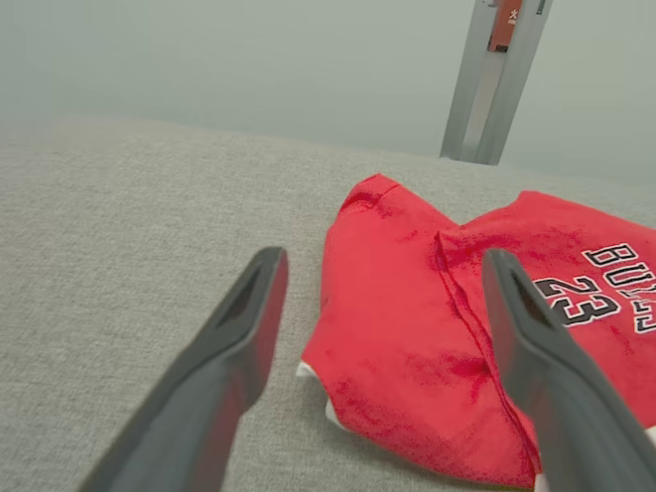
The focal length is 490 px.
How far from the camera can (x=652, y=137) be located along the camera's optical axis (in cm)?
70.4

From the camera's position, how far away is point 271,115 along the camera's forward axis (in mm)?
719

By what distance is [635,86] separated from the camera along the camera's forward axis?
662 mm

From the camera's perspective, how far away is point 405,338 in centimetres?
20.2

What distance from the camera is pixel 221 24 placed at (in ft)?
2.136

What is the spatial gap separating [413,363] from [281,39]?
576 millimetres

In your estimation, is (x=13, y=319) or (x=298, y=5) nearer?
(x=13, y=319)

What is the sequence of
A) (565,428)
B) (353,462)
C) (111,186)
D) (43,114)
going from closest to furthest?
(565,428), (353,462), (111,186), (43,114)

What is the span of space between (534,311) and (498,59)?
667 millimetres

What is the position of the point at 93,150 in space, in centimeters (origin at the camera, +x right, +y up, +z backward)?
(-17.5, 7.2, -37.6)

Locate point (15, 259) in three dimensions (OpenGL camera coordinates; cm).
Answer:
(-16.3, -0.7, -26.4)

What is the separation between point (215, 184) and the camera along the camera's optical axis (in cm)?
34.4

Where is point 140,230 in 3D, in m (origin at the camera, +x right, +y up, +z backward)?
(-0.109, 0.009, -0.292)

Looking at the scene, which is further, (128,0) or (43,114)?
(128,0)

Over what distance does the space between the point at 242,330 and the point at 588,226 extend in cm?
23.5

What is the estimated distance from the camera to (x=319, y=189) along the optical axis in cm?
35.0

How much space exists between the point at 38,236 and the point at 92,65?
502 mm

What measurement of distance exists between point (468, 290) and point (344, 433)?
0.304 feet

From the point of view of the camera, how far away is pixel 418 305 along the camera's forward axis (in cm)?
22.5

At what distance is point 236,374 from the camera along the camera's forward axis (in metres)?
0.080

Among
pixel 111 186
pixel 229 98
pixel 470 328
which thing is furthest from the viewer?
pixel 229 98

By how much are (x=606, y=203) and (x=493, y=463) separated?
0.301 m

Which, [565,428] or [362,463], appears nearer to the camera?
[565,428]
